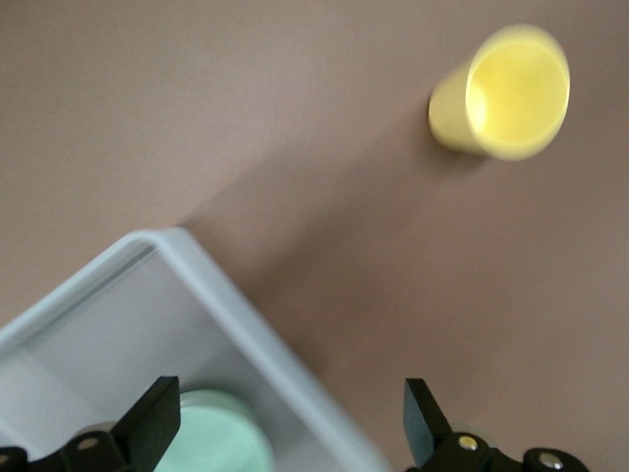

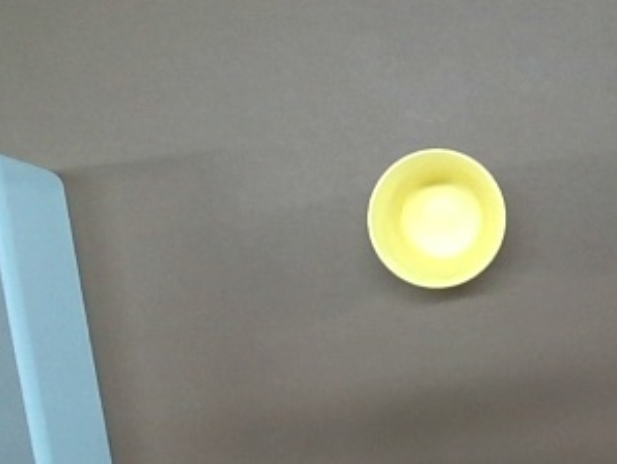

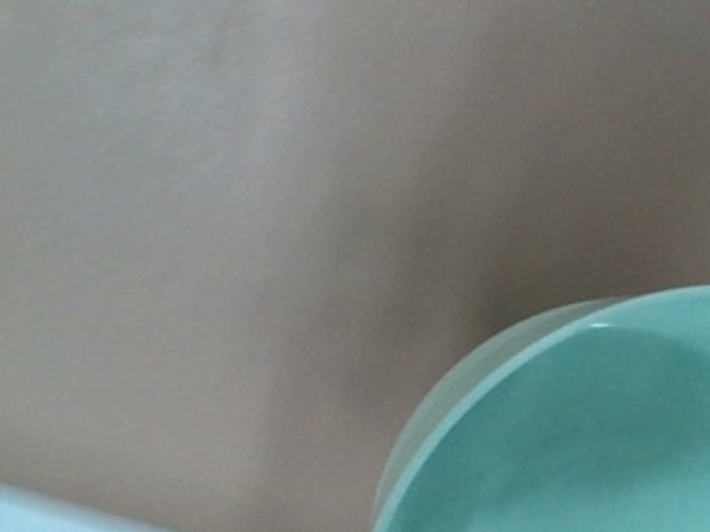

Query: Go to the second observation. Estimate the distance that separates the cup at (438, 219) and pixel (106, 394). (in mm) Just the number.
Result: 257
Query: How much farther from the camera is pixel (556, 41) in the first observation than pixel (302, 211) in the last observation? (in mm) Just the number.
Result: 52
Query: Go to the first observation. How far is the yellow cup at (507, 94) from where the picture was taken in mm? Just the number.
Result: 291
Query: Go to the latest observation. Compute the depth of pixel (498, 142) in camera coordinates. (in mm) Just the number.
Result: 271
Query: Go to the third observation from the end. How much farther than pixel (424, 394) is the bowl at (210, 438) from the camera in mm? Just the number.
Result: 199
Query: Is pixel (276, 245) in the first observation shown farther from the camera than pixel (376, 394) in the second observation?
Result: No.
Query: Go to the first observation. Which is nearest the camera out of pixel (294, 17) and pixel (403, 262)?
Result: pixel (294, 17)
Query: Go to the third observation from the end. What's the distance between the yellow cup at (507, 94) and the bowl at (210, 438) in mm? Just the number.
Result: 375
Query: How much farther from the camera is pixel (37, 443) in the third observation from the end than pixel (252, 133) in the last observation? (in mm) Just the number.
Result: 46
